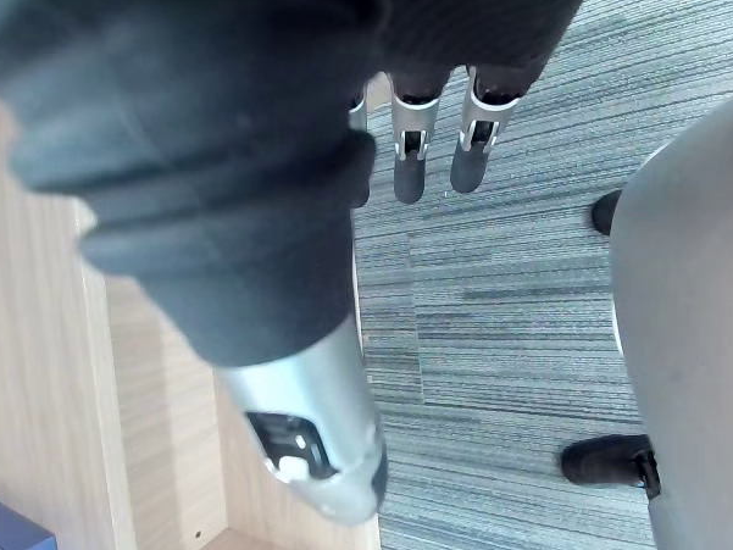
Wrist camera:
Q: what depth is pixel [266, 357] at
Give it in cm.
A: 5.1
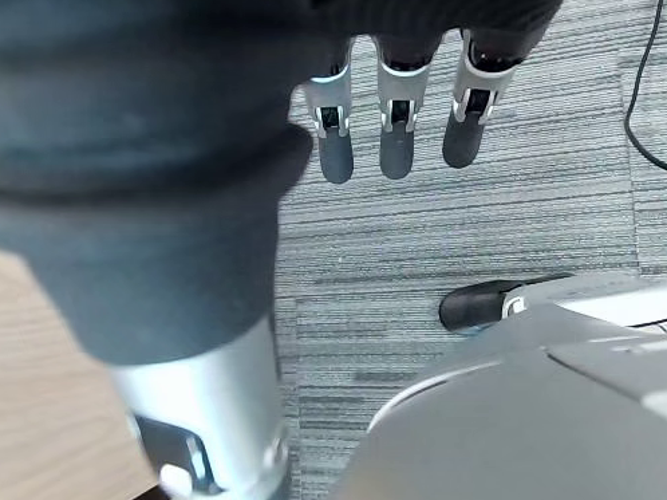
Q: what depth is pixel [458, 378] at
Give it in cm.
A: 10.5
